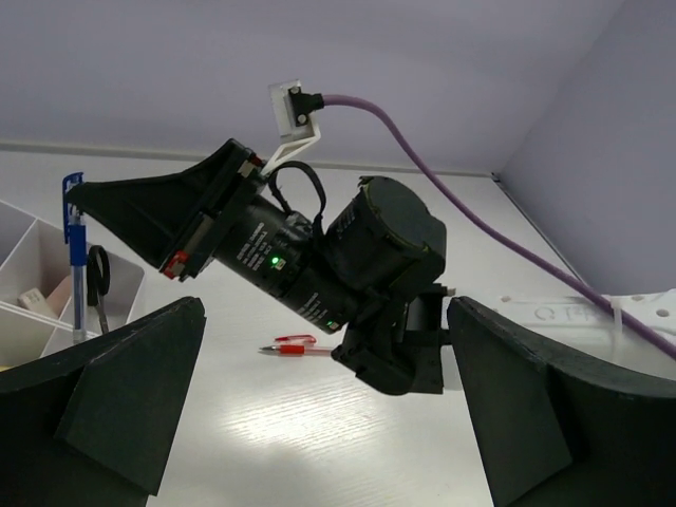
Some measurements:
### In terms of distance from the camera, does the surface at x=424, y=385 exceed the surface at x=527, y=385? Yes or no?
yes

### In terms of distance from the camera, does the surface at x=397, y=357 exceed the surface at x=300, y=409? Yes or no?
no

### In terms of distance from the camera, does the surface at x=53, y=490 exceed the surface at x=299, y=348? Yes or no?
no

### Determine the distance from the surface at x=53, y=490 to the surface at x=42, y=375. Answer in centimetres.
2.1

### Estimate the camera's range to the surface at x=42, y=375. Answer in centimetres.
7.8

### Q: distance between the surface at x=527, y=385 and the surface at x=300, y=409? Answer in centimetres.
40.2

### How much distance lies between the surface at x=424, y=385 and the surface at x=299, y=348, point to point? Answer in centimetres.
22.4

